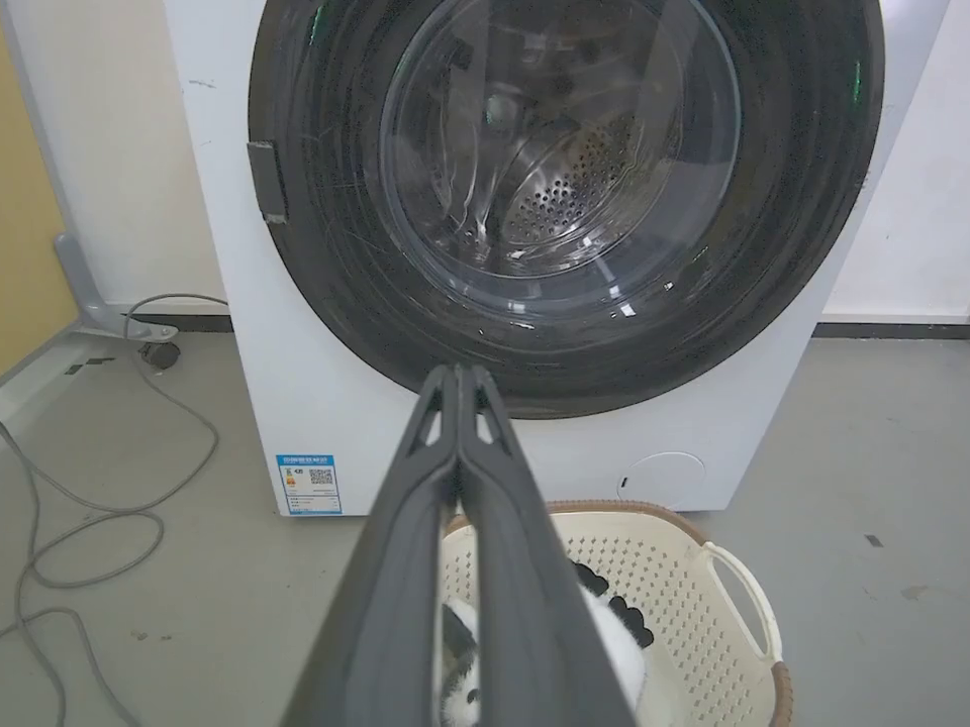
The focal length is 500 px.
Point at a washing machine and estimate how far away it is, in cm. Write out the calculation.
Location: (539, 188)
Edge pixels: (217, 257), (843, 257)
Span in pixels = 843 - 217 = 626 px
Actual span ≈ 61.3 cm
Depth = focal length * actual span / span in pixels = 500 * 61.3 / 626 = 49.0 cm
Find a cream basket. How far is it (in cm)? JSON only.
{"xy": [718, 683], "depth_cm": 46.1}
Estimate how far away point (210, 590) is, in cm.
61.0
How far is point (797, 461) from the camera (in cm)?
82.7
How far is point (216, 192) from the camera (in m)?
0.430
